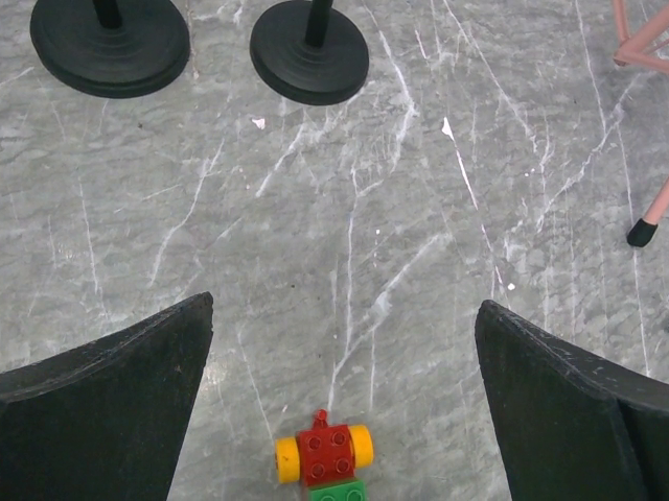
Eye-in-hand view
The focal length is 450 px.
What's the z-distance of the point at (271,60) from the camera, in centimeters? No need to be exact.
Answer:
39 cm
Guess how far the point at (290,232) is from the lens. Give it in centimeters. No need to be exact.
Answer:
36 cm
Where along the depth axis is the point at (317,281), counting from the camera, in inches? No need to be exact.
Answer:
14 in
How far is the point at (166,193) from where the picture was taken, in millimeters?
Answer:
349 mm
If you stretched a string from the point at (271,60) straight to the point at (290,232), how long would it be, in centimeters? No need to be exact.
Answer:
16 cm
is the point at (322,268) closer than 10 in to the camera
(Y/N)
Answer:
N
